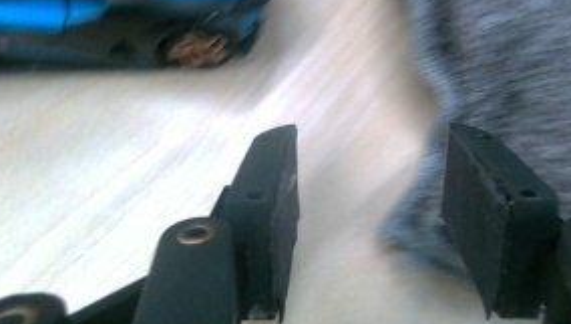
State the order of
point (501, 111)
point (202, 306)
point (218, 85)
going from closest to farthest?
point (202, 306), point (501, 111), point (218, 85)

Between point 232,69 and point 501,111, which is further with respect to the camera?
point 232,69

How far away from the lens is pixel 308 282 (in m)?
0.127

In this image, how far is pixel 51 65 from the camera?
5.26 inches

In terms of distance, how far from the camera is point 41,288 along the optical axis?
119 millimetres

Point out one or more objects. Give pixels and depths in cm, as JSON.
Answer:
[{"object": "sock", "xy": [547, 63], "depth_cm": 13.2}]

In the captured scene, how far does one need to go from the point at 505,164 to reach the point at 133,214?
0.321ft

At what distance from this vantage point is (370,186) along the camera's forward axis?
13.9 centimetres

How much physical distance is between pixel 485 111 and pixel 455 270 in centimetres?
4.8

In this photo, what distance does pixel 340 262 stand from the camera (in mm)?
130

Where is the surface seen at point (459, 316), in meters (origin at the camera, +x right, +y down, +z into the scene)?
(0.052, 0.046, 0.128)

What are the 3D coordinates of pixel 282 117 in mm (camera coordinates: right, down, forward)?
(-1, -15, 143)

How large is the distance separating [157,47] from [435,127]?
92mm

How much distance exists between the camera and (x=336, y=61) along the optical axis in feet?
0.503

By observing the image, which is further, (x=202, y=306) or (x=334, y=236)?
(x=334, y=236)

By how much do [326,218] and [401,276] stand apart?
2.8 centimetres

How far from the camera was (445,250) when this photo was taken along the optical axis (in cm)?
12.1

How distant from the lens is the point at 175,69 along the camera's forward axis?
0.472 ft
